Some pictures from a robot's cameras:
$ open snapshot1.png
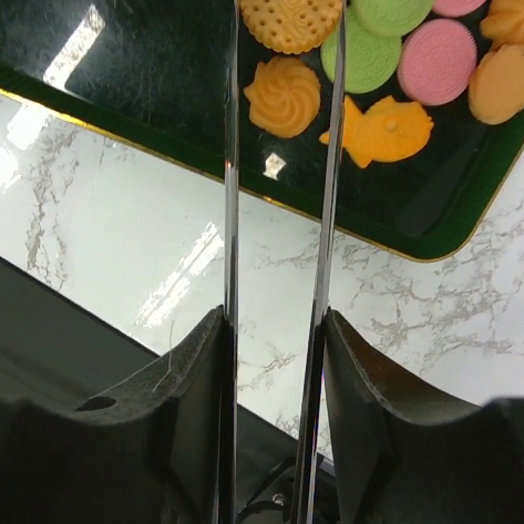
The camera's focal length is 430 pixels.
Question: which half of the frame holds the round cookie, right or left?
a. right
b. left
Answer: a. right

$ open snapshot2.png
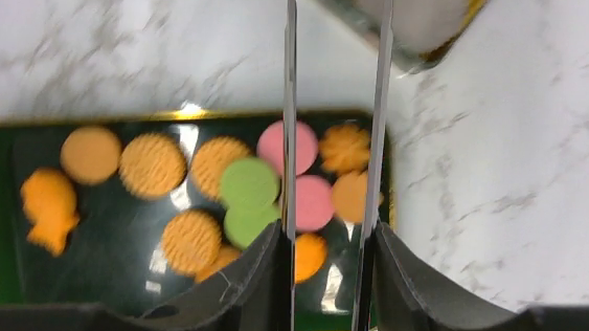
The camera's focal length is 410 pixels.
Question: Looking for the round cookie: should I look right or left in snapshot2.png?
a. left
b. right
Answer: a. left

